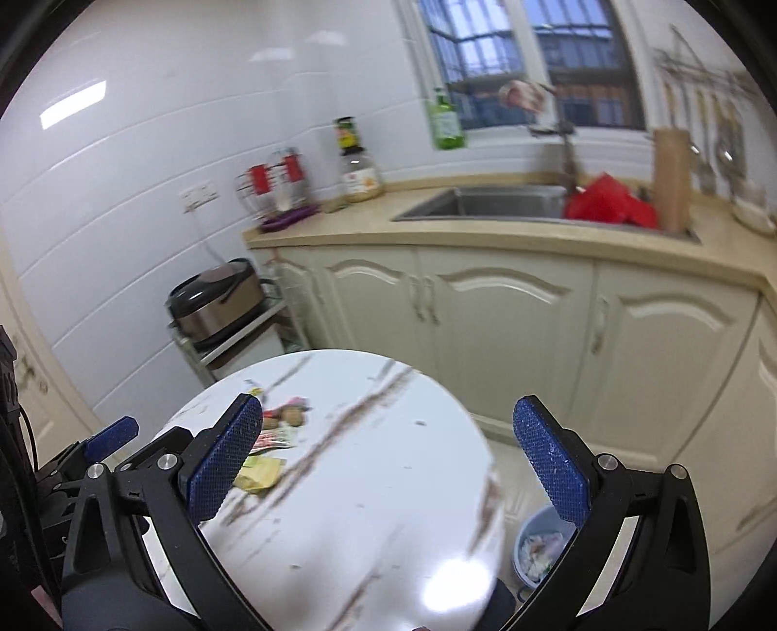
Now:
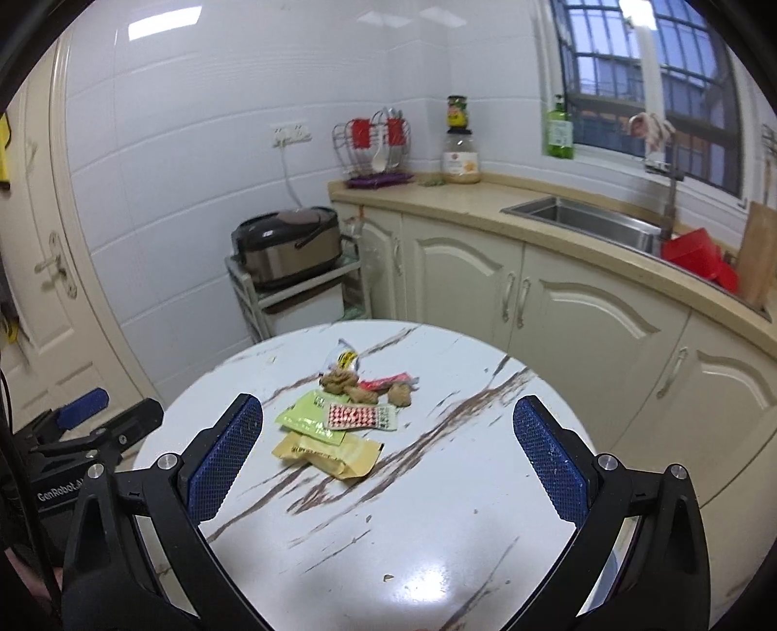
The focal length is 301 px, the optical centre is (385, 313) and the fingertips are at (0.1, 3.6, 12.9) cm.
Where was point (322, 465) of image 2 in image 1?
[240, 485]
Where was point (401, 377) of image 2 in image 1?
[293, 401]
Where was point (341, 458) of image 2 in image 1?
[252, 476]
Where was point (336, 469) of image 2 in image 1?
[247, 485]
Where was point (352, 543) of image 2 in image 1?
[267, 542]
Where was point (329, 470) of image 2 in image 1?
[245, 487]
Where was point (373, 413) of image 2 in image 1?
[274, 436]
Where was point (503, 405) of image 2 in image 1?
[385, 407]
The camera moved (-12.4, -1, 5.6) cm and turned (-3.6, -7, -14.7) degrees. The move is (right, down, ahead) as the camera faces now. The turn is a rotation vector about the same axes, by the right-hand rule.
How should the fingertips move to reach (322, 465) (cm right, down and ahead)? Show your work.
Match in image 1: (240, 485)
Lens distortion: too large to triangulate
Depth ≈ 27.3 cm
Right of the camera ≈ -6.4 cm
Down from the camera ≈ 15.5 cm
From the fingertips = (right, down, depth) - fingertips = (-6.4, 15.5, 27.3) - (0.1, 3.6, 12.9) = (-6.5, 11.9, 14.4) cm
Between the fingers? no
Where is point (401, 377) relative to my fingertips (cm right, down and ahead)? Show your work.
Match in image 1: (293, 401)
Lens distortion: too large to triangulate
Depth ≈ 36.8 cm
Right of the camera ≈ 2.0 cm
Down from the camera ≈ 8.1 cm
From the fingertips = (right, down, depth) - fingertips = (2.0, 8.1, 36.8) - (0.1, 3.6, 12.9) = (1.9, 4.5, 23.9) cm
Between the fingers? no
